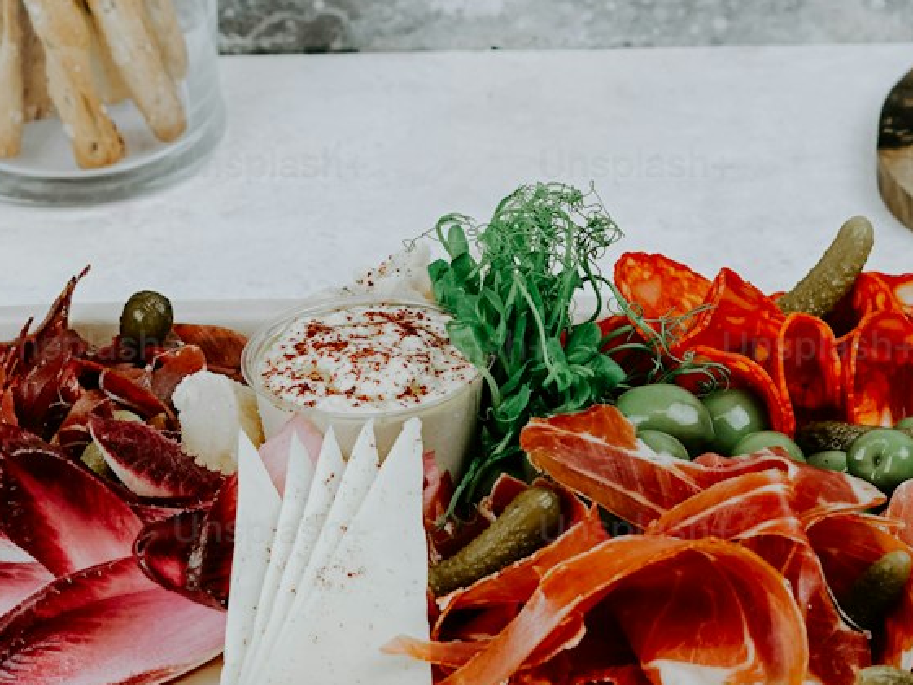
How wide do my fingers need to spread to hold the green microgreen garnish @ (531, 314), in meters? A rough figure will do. 0.06 metres
